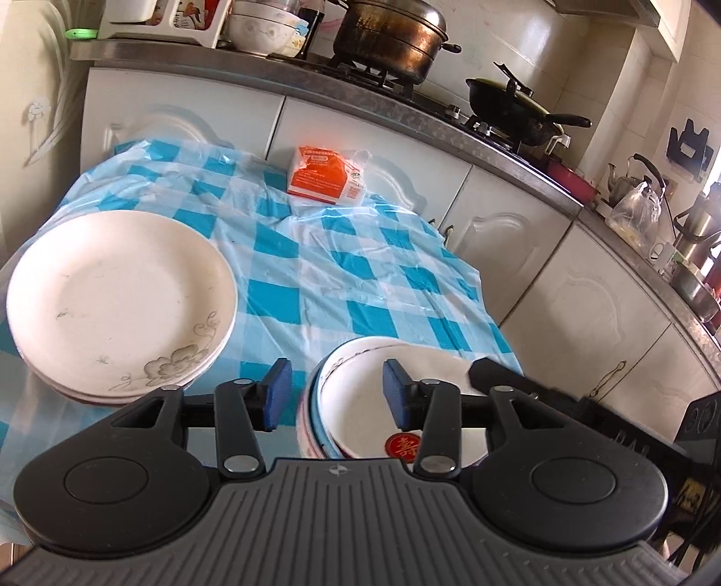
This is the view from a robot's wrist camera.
Compare the black wok at column 514, row 107 with the steel pot at column 392, row 38: which one is closer to the camera?
A. the steel pot
B. the black wok
A.
Find out if the surface at column 537, row 226 is farther than 1000 mm from the camera
A. Yes
B. No
B.
Say the depth of the surface at column 496, row 409.
A. 154 mm
B. 298 mm
C. 79 mm
C.
Tell me whether the surface at column 553, row 38 is closer to the camera than the surface at column 78, row 427.
A. No
B. Yes
A.
